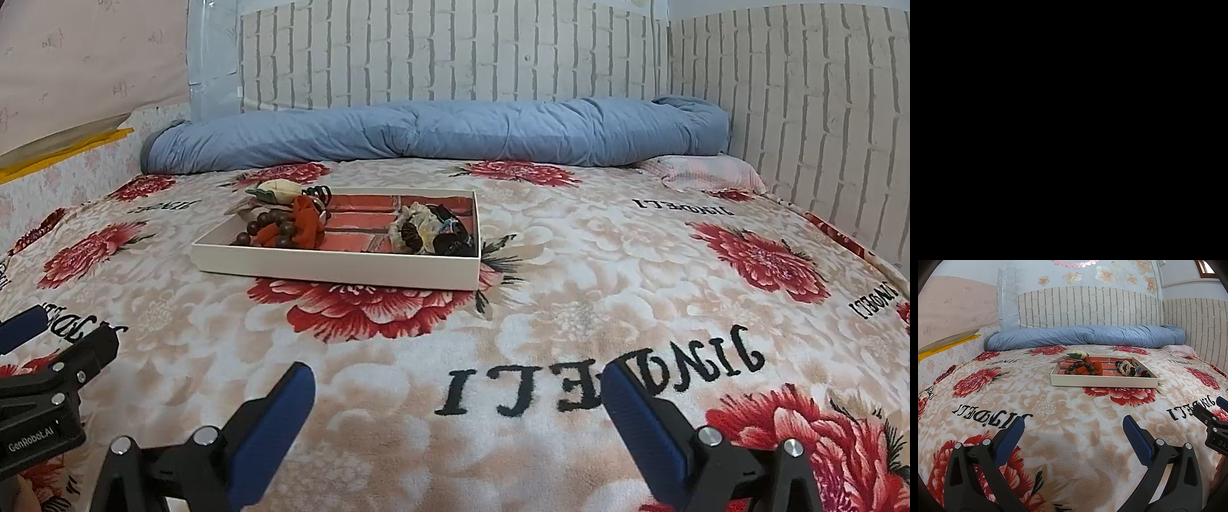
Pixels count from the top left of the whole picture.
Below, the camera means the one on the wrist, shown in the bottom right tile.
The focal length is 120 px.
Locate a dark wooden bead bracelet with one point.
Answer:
[1079, 365]

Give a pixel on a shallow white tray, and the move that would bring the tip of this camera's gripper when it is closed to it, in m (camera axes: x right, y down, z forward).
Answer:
[1104,381], offset (0.086, -0.041, 0.191)

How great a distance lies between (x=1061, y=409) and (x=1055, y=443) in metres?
0.090

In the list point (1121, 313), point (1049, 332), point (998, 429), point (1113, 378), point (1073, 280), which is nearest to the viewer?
point (998, 429)

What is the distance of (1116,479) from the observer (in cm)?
11.2

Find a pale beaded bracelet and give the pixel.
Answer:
(1124, 365)

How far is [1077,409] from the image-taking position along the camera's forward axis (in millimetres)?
254

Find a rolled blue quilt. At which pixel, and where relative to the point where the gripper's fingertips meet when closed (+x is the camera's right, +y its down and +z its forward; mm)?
[1092, 335], offset (152, -404, 740)

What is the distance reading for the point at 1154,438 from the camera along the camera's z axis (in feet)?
0.535

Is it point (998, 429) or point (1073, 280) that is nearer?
point (998, 429)

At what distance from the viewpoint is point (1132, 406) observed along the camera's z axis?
0.819ft

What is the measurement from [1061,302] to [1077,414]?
1288mm

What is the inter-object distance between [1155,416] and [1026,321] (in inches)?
57.16

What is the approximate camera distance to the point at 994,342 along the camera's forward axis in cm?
88.5

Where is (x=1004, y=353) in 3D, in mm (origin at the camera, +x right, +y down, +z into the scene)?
(-557, -241, 842)

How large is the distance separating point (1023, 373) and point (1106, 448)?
15.00 inches

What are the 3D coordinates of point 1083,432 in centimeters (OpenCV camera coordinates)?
(1.8, 8.6, 19.9)

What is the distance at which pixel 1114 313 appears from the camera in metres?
1.142

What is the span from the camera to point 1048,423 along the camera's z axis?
219mm

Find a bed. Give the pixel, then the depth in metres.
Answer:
(1073, 463), 0.143 metres

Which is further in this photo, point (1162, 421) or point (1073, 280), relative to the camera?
point (1073, 280)

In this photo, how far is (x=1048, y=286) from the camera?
1.001m

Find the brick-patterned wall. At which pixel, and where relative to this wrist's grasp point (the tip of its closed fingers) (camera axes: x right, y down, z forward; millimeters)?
(1088,307), offset (173, -879, 988)
